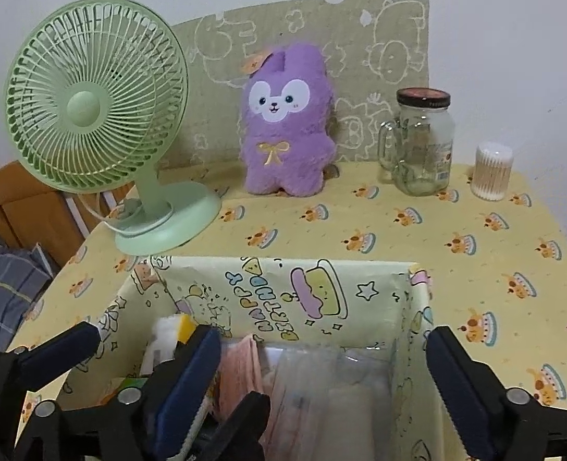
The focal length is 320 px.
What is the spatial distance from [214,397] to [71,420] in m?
0.14

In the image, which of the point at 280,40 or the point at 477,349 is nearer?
the point at 477,349

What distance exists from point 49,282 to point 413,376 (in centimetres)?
99.8

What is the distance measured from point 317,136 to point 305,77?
87mm

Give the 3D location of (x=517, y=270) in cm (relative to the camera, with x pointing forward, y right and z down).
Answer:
(27.2, 24.5, 4.1)

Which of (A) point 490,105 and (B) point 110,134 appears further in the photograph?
(A) point 490,105

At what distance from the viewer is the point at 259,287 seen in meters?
0.21

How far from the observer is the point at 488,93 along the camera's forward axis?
1.332 feet

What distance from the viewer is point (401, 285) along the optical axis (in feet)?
0.60

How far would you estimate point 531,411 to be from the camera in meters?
0.05

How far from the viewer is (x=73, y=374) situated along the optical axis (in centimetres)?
14.5

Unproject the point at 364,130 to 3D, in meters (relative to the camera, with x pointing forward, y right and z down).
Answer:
(0.500, 0.129, -0.166)

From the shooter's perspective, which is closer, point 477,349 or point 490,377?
point 490,377

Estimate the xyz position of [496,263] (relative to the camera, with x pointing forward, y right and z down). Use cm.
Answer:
(28.8, 22.6, 3.4)

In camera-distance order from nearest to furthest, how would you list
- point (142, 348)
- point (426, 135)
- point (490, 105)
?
point (142, 348)
point (426, 135)
point (490, 105)

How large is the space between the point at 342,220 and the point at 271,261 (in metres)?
0.22

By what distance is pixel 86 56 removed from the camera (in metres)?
0.24

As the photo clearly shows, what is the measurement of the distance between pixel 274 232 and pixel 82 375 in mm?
284

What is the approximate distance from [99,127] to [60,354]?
23.0 cm

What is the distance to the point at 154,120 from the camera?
0.31m

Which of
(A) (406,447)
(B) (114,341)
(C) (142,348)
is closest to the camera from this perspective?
(A) (406,447)

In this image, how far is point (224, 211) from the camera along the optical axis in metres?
0.46

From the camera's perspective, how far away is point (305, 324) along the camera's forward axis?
0.22m
